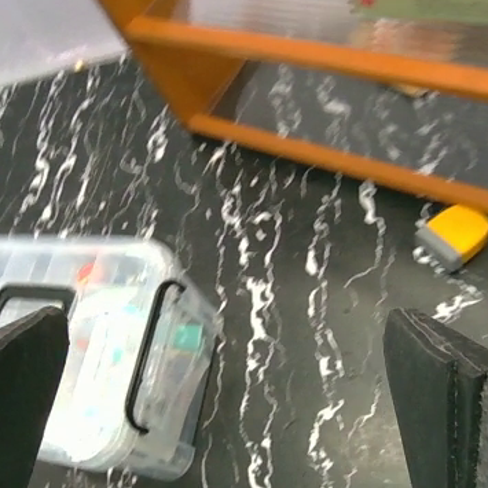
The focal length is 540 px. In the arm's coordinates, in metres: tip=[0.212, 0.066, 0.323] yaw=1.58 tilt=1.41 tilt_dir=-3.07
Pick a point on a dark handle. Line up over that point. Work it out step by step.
Dark handle: pixel (162, 289)
Where the gripper would land: (381, 472)
Gap right in the image ≈ -0.125 m
Gap up in the image ≈ 0.115 m
Image right, in the arm's axes = (cos(yaw), sin(yaw)) = (cos(1.58), sin(1.58)) = (-0.009, 1.000)
Image up, in the arm's axes = (-sin(yaw), cos(yaw)) = (-1.000, -0.009)
Move = gap right * image right + gap up * image up = -0.125 * (-0.009, 1.000) + 0.115 * (-1.000, -0.009) = (-0.114, -0.126) m
Target = tip + move = (0.212, 0.066) + (-0.114, -0.126) = (0.098, -0.060) m
Distance to move = sqrt((-0.114)^2 + (-0.126)^2) = 0.170 m
Lined up to begin with (within 0.02 m)? 0.170 >= 0.02, so no
